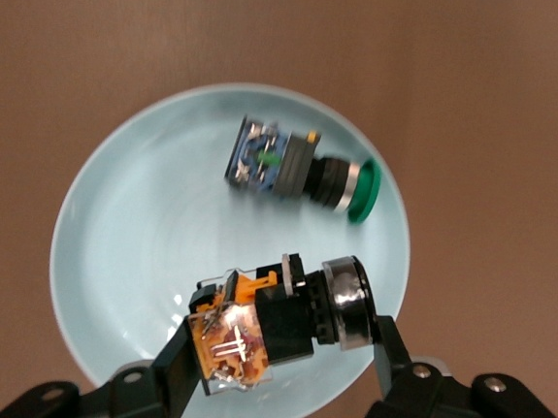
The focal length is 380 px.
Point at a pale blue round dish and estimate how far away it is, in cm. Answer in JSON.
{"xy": [151, 223], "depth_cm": 20.3}
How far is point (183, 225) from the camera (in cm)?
20.7
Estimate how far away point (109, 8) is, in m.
0.198
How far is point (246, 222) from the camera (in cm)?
21.5
